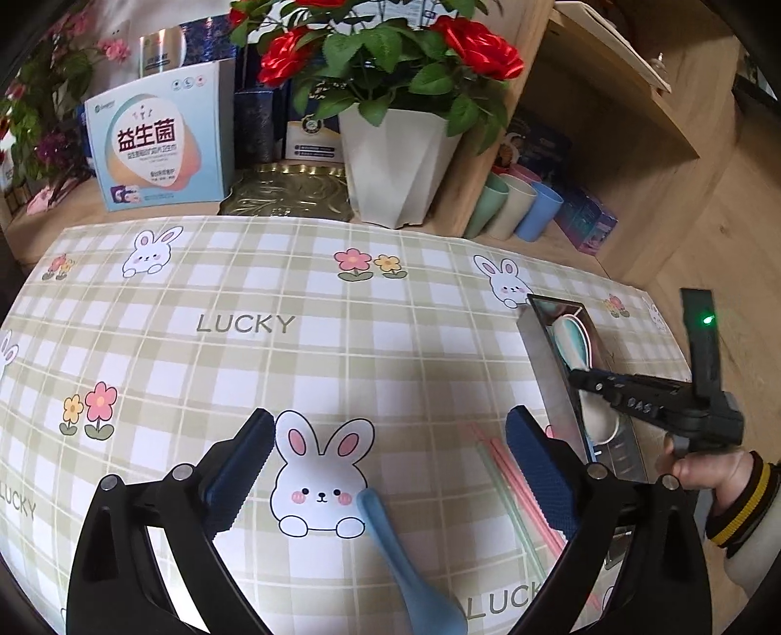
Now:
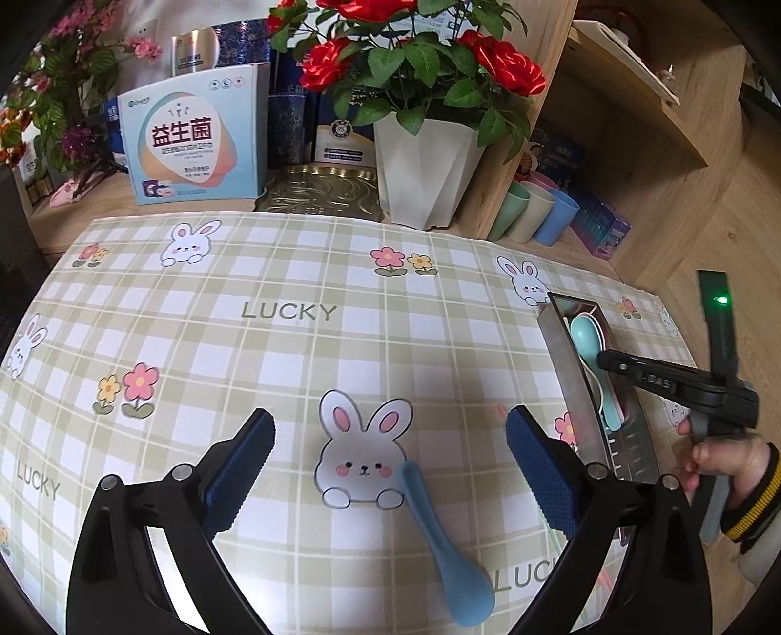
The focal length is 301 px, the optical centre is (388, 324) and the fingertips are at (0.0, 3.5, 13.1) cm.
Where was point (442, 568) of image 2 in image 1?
[408, 598]
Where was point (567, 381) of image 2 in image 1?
[549, 391]
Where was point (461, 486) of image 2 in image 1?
[427, 512]
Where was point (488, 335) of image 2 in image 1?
[461, 343]
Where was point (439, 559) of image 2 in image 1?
[404, 589]
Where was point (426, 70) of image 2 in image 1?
[385, 54]
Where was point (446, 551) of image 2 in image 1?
[412, 581]
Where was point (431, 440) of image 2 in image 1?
[394, 463]
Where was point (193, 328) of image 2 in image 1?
[149, 344]
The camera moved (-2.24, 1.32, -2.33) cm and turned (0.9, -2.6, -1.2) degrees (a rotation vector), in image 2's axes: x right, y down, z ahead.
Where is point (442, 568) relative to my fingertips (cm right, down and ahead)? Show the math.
Same point in image 1: (408, 598)
Lens distortion: too large to triangulate
Depth by eye ~ 15.5 cm
Right of the camera ~ 3.8 cm
Down from the camera ~ 16.9 cm
Offset = (right, down, depth) - fingertips = (3.8, 16.9, 15.5) - (0.0, 3.5, 13.1) = (3.8, 13.4, 2.4) cm
Between the fingers? no
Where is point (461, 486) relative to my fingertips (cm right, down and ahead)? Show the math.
Same point in image 1: (427, 512)
Lens distortion: too large to triangulate
Depth by eye ~ 20.3 cm
Right of the camera ~ 5.6 cm
Down from the camera ~ 12.5 cm
Offset = (right, down, depth) - fingertips = (5.6, 12.5, 20.3) - (0.0, 3.5, 13.1) = (5.6, 9.0, 7.2) cm
Between the fingers? no
